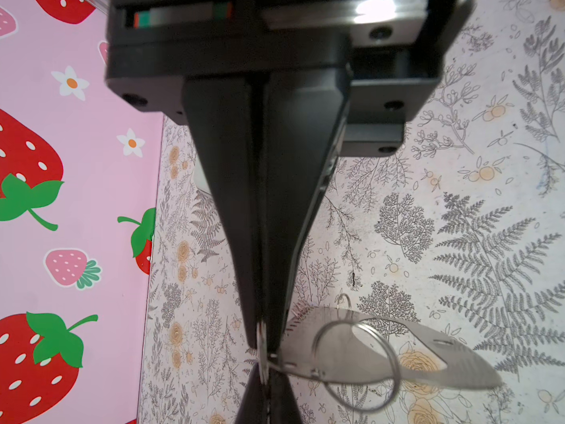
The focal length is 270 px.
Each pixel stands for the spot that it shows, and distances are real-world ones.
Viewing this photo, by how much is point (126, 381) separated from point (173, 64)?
67.4 centimetres

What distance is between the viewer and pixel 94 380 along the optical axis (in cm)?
49.8

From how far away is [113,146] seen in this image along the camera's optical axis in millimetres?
586

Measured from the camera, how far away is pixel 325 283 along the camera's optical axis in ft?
1.12

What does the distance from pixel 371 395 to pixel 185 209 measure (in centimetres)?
43.6

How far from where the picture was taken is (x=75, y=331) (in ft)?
1.59

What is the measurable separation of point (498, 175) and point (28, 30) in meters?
0.77

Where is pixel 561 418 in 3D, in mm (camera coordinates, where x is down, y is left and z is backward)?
(149, -217, -211)

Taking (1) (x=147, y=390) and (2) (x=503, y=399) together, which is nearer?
(2) (x=503, y=399)

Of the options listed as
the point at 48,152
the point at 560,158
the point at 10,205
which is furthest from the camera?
the point at 48,152

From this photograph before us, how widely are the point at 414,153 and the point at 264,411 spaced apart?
0.30 meters

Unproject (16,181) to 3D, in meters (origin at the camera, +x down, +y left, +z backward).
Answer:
(-0.051, 0.467, -0.448)

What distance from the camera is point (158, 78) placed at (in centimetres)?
7.5

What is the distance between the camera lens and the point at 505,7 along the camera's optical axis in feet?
0.94

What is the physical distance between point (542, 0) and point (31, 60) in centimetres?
75.1

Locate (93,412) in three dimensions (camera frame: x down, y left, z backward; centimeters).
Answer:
(36.7, 37.0, -49.0)

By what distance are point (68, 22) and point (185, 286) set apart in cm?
56.5

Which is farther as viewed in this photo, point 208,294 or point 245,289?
point 208,294

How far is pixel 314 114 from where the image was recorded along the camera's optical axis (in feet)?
0.23

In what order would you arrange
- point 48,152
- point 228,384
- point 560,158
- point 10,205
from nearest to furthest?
point 560,158, point 228,384, point 10,205, point 48,152

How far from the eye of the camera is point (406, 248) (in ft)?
0.97

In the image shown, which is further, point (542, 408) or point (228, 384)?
point (228, 384)

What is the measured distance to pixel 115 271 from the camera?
0.56 metres
